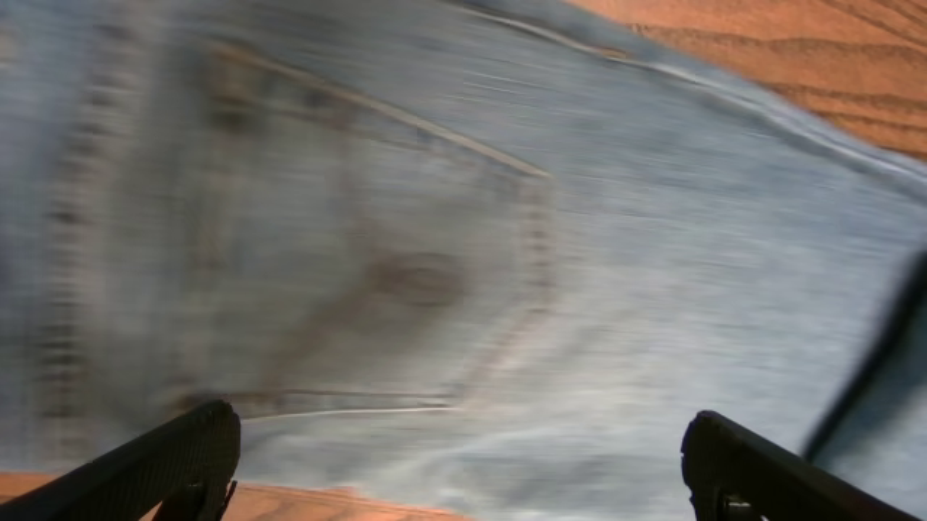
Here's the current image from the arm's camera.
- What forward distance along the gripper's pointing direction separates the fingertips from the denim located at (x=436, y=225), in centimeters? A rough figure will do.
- 11 cm
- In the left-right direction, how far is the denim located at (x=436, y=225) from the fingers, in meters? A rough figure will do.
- 0.01 m to the left
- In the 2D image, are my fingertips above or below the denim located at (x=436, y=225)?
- below
